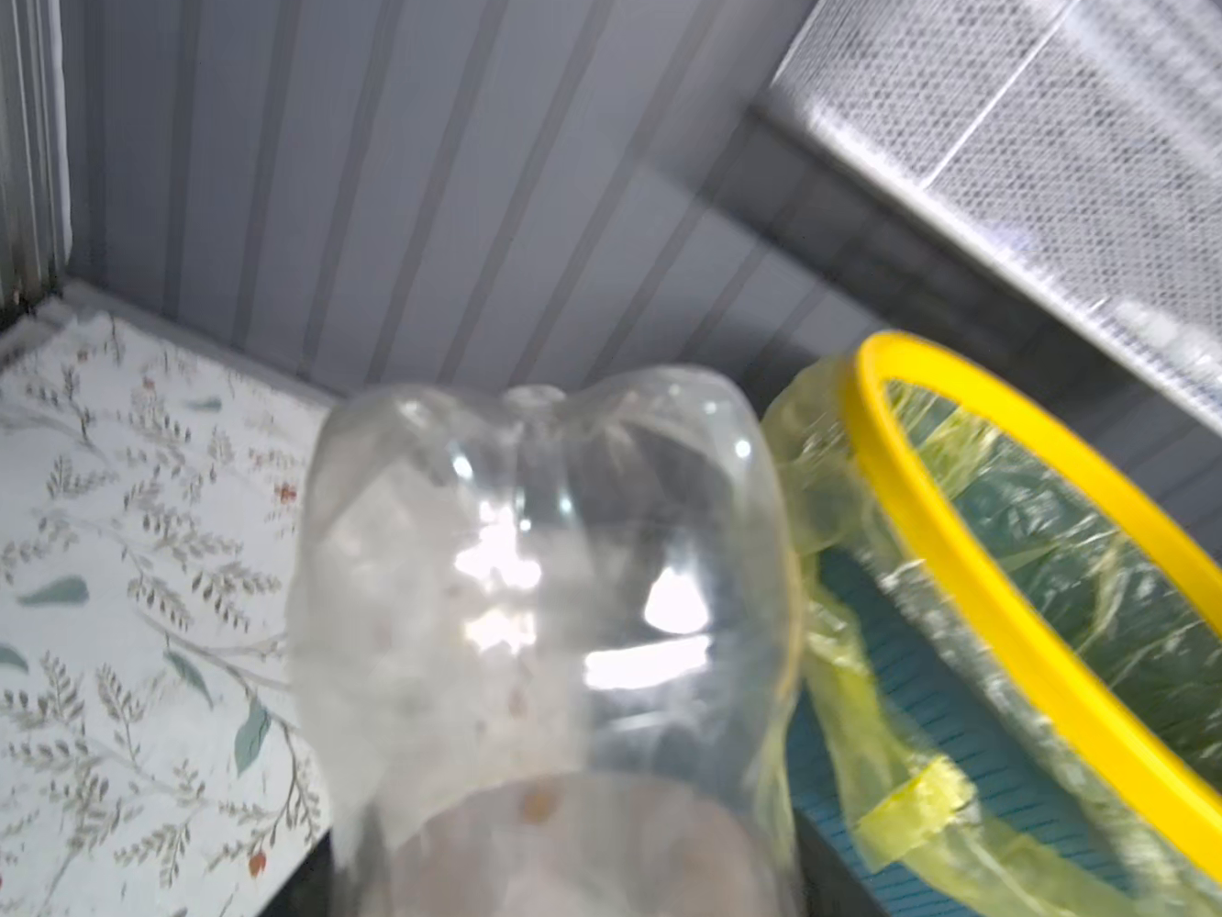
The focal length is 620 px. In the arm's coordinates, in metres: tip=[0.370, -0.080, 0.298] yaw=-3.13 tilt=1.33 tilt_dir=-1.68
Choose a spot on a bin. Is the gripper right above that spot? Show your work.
Bin: pixel (866, 390)
Going straight down, the gripper lands: below the picture
Offset right in the picture ≈ 0.124 m
Offset up in the picture ≈ 0.172 m
Picture right, in the arm's axes = (cos(yaw), sin(yaw)) = (cos(-3.13), sin(-3.13)) = (-1.000, -0.012)
Picture up, in the arm's axes = (-sin(yaw), cos(yaw)) = (0.012, -1.000)
Move = offset right × picture right + offset up × picture up = 0.124 × (-1.000, -0.012) + 0.172 × (0.012, -1.000) = (-0.122, -0.173) m
Target = tip + move = (0.370, -0.080) + (-0.122, -0.173) = (0.248, -0.253) m
Distance to move = √((-0.122)² + (-0.173)²) = 0.212 m
Lined up (within 0.02 m)? 0.212 ≥ 0.02, so no
